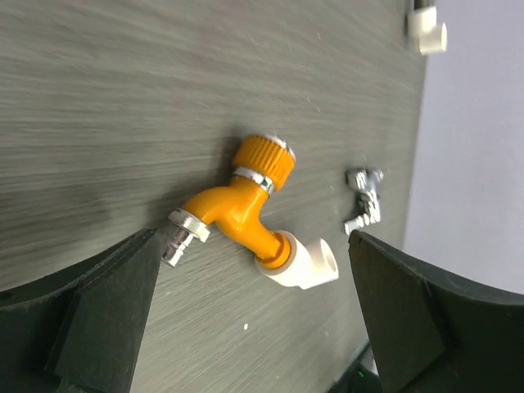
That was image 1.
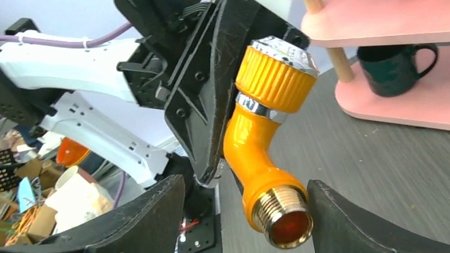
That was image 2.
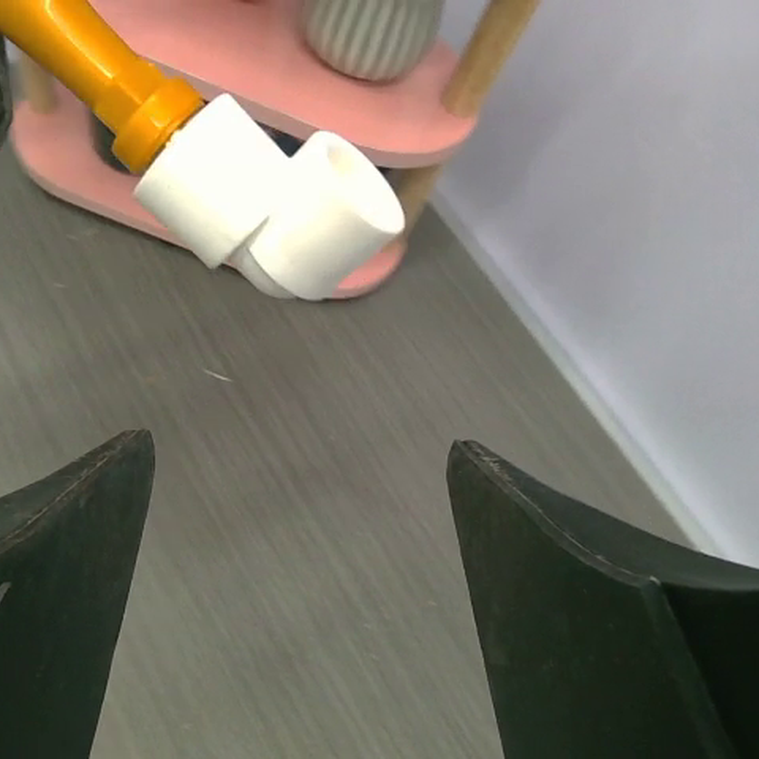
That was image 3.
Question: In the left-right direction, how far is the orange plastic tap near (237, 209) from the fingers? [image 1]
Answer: Relative to the jaws, the side-to-side position of the orange plastic tap near (237, 209) is 11mm to the left.

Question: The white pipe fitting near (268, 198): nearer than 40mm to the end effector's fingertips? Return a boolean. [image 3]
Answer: false

